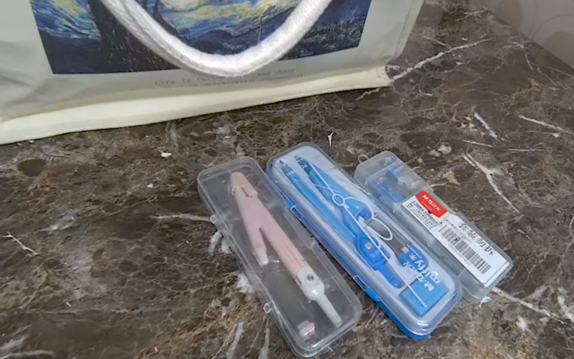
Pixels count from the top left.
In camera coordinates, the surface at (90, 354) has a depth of 20.0 cm.
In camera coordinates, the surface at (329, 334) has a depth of 20.1 cm.
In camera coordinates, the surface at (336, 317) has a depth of 20.7 cm.
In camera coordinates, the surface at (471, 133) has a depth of 36.2 cm.
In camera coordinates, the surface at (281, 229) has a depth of 24.8 cm.
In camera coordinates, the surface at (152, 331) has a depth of 21.0 cm.
